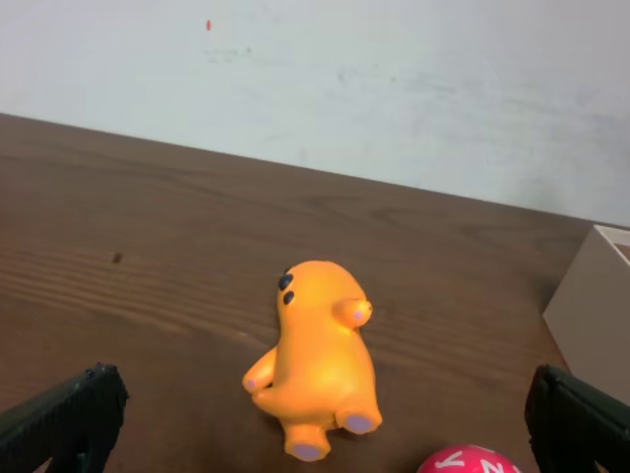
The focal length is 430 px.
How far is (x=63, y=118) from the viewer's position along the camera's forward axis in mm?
622

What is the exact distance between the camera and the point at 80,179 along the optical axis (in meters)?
0.49

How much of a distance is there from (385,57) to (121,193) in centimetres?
35.6

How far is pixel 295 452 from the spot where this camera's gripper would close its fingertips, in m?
0.17

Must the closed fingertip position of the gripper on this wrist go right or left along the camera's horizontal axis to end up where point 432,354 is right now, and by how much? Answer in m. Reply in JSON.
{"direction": "right", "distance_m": 0.094}

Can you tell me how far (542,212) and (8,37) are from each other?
30.63 inches

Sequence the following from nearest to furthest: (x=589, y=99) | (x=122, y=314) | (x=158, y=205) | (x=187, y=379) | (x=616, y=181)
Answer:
(x=187, y=379) < (x=122, y=314) < (x=158, y=205) < (x=589, y=99) < (x=616, y=181)

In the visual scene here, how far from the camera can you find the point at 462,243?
50.1 cm

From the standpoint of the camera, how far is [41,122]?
61.9 cm

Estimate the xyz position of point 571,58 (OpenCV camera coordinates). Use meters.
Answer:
(0.311, -0.215, 0.509)

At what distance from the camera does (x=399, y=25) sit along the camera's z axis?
512 millimetres

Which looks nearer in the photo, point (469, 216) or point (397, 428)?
point (397, 428)

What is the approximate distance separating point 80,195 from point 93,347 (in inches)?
9.18

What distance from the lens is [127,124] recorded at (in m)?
0.62

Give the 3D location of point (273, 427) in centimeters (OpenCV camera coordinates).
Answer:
(-2.6, 11.9, 26.5)

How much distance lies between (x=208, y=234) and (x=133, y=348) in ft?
0.53

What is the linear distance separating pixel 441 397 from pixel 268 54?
0.45 meters

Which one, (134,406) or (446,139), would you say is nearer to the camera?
(134,406)

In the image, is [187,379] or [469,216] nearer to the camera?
[187,379]

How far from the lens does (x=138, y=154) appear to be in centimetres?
57.3

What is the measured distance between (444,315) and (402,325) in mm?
46

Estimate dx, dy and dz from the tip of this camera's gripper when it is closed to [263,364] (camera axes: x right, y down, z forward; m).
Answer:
(-0.034, 0.050, 0.183)

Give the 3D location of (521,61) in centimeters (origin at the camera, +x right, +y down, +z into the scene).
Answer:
(25.3, -21.5, 51.7)

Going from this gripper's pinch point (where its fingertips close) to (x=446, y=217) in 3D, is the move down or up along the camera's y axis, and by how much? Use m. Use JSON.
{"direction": "up", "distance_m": 0.059}

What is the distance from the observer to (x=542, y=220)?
0.59 metres

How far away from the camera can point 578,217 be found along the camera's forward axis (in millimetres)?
613

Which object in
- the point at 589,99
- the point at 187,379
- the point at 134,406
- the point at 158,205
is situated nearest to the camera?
the point at 134,406
